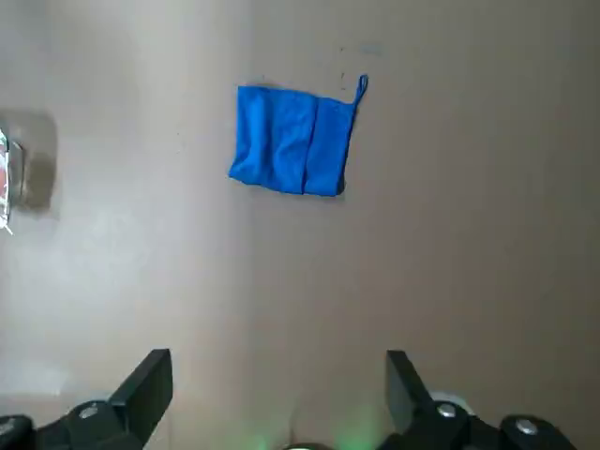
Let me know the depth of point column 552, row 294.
Approx. 23.1 inches.
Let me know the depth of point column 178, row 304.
Approx. 24.0 inches.
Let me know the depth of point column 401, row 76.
Approx. 21.0 inches.
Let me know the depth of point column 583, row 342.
Approx. 23.6 inches.
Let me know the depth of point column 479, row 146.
Approx. 21.6 inches.
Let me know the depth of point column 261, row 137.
Approx. 21.3 inches.
